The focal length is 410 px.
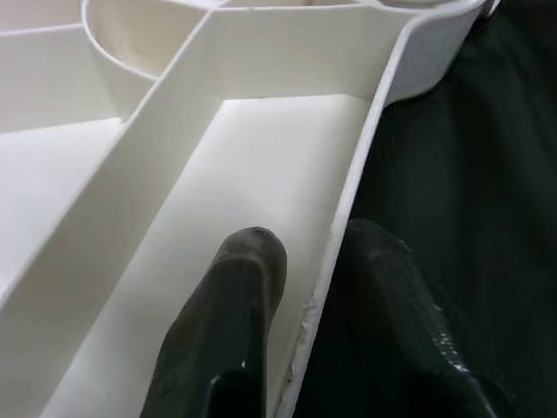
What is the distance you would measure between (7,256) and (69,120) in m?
0.062

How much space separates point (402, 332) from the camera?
60 mm

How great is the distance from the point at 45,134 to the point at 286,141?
0.336 ft

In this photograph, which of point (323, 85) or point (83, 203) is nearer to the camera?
point (83, 203)

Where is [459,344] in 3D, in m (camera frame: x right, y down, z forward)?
(0.026, 0.019, 0.058)

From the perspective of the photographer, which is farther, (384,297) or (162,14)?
(162,14)

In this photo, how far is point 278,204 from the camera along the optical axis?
5.79 inches

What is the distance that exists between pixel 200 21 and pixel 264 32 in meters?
0.025

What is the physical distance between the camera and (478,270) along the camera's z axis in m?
0.124

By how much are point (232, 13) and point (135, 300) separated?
103 mm

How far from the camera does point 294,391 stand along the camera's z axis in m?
0.069

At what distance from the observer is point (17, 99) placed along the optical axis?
16.1 cm

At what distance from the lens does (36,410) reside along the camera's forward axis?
108mm

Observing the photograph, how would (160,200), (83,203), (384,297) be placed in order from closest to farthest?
(384,297) < (83,203) < (160,200)

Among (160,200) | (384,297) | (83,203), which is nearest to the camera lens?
(384,297)

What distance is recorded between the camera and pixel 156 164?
0.136 metres

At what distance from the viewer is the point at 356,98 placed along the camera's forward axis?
16.9cm

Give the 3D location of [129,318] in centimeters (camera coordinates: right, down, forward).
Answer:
(-4.5, 3.3, 12.3)

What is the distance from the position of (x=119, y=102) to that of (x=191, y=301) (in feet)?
0.400

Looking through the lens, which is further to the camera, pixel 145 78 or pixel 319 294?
pixel 145 78

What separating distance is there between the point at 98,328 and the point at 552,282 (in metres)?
0.134

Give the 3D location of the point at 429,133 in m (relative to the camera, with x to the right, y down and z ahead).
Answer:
(0.056, -0.028, 0.152)

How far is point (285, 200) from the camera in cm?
14.7
